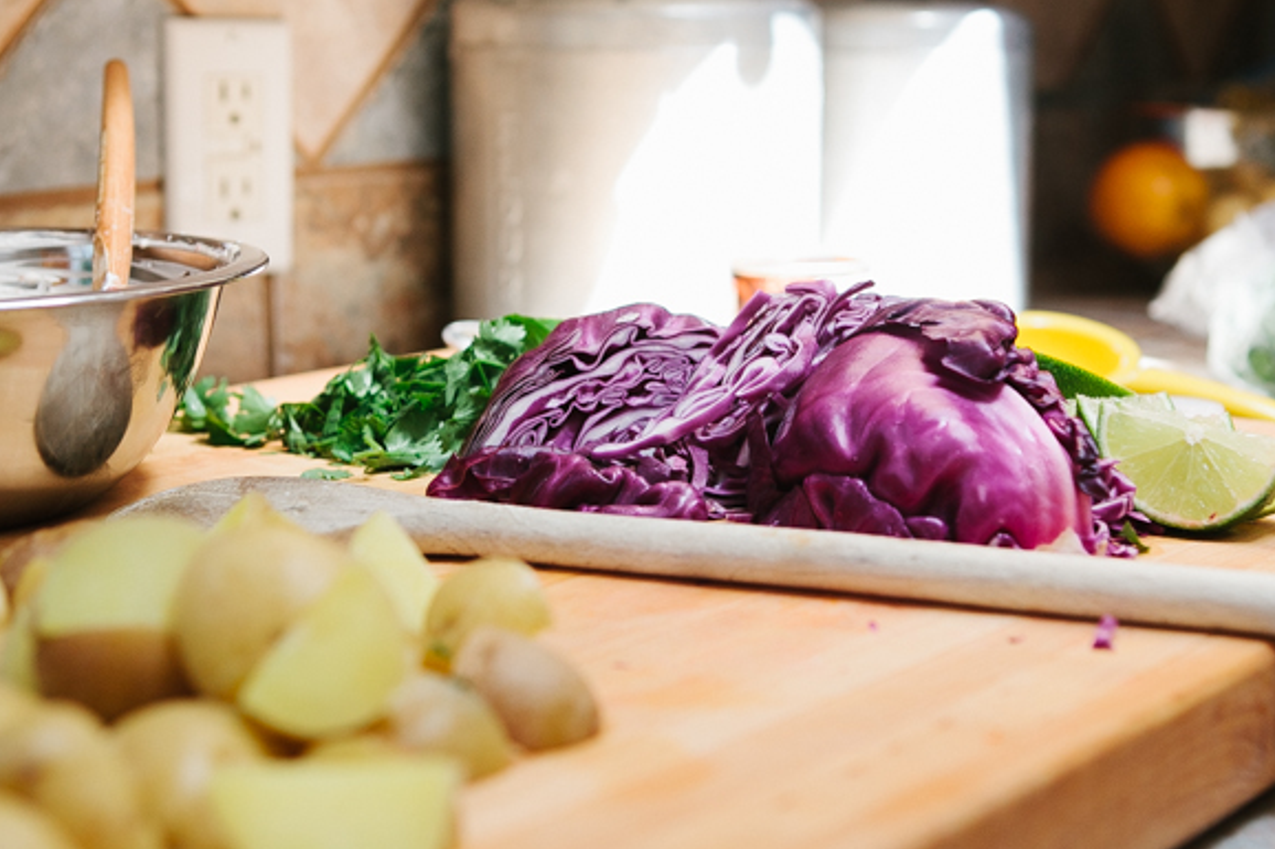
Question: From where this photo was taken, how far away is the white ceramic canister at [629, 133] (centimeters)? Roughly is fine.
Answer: Close to 109 centimeters.

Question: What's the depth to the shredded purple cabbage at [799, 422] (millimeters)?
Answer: Maybe 837 millimeters.

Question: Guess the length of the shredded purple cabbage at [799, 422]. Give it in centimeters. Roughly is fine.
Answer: 20 centimeters.

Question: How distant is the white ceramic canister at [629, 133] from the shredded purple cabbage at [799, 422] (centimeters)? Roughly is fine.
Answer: Looks like 28 centimeters.

